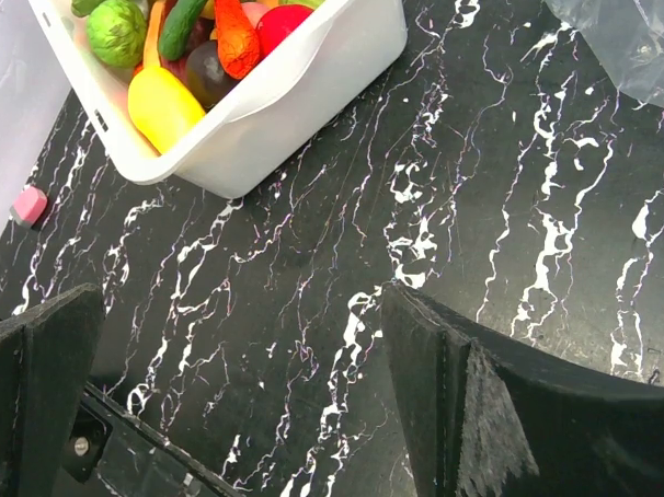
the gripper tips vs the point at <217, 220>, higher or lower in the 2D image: Lower
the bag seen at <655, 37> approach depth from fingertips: 0.25m
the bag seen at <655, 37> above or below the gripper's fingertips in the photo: Above
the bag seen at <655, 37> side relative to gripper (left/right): Right
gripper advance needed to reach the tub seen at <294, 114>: 0.30m
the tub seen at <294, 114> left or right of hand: Right
